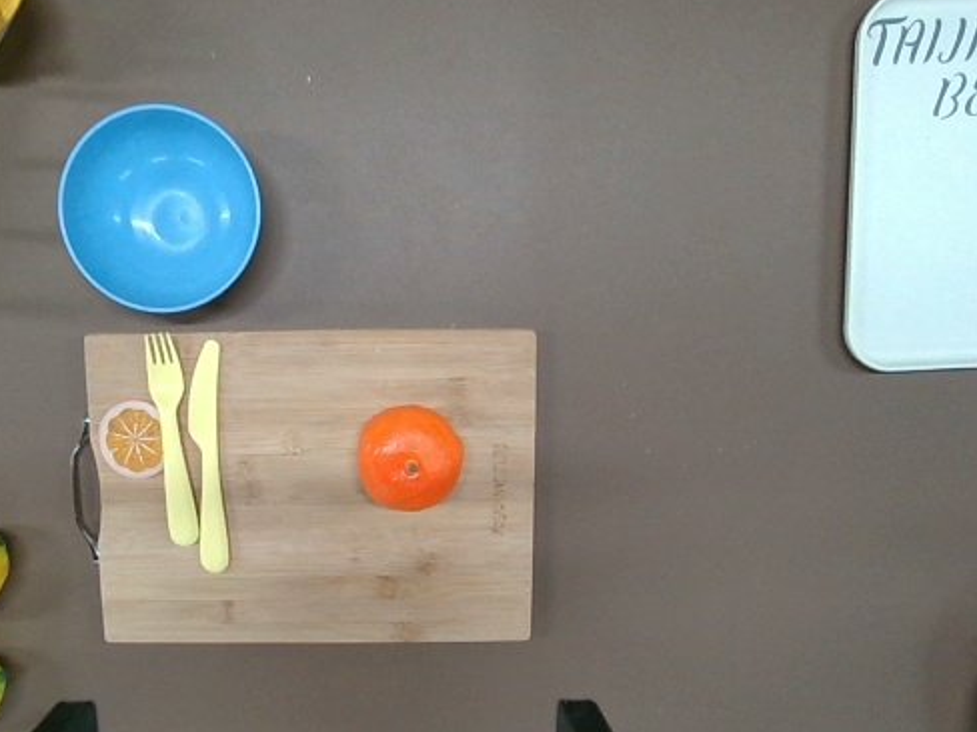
What's the orange at (409, 445)'s width? Answer in inches. 2.7 inches.
